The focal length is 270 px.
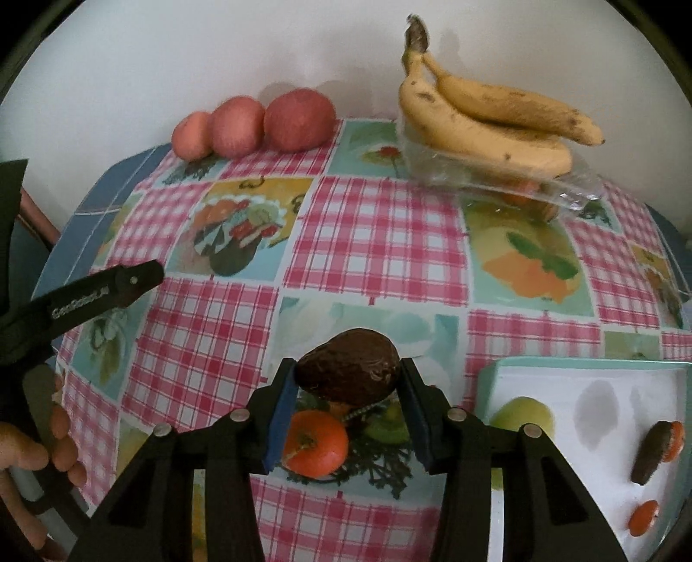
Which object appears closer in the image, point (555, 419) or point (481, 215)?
point (555, 419)

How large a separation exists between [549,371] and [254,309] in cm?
19.6

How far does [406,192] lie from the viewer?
0.690ft

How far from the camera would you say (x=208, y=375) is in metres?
0.16

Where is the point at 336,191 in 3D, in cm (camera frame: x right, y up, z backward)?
(-0.7, 9.1, -21.6)

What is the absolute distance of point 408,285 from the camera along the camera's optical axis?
16.7 cm

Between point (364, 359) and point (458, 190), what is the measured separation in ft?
0.60

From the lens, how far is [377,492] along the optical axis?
0.12m

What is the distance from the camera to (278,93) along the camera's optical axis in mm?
270

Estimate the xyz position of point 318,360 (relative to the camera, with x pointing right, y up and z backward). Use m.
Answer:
(-0.010, -0.025, -0.100)

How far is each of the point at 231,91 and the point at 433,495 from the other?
0.48 m

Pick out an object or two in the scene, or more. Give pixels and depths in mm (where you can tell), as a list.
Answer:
- rounder avocado (348,372): 96 mm
- white tray (606,389)

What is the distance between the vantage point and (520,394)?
0.421 ft

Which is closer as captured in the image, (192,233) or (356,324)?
(356,324)

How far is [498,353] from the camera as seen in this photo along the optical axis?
142mm

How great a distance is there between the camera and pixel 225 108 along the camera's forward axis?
221 mm

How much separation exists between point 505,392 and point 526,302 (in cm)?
6.4
